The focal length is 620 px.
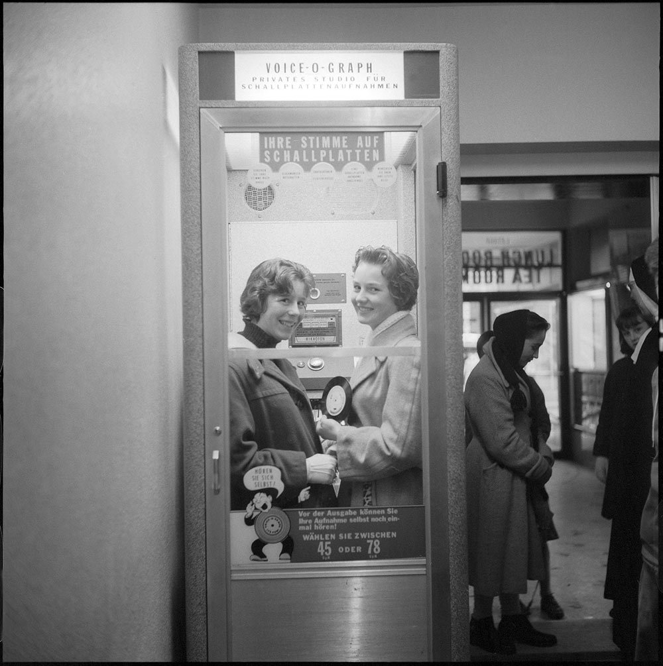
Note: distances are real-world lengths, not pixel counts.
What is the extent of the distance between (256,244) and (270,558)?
3.54 feet

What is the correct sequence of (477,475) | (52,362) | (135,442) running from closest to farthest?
(52,362) < (135,442) < (477,475)

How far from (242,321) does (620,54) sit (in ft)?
7.31

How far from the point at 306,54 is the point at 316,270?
2.41ft

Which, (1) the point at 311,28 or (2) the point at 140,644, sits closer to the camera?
(2) the point at 140,644

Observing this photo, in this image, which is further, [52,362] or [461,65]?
[461,65]

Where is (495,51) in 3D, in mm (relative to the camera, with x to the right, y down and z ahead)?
(769, -1321, 2912)

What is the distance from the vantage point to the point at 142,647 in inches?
71.2

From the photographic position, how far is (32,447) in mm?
1155

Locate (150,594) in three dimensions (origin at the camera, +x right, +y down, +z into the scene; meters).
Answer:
(-0.56, 0.81, 1.92)

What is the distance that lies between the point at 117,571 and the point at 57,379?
0.61 meters

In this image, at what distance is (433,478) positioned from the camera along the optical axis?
2.14 metres

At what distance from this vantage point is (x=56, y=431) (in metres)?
1.25

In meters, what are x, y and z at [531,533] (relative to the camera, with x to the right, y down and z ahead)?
(0.92, 0.92, 2.87)

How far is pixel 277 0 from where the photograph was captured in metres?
2.63

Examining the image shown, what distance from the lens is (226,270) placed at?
6.97 ft

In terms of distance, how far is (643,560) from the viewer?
2.58 m

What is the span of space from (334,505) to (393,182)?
1140 mm

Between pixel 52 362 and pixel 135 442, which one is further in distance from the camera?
pixel 135 442

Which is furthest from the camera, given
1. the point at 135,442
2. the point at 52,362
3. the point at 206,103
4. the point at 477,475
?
the point at 477,475

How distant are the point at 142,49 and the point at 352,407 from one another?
1328 millimetres

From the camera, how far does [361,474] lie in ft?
7.07

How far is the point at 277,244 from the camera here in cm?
216
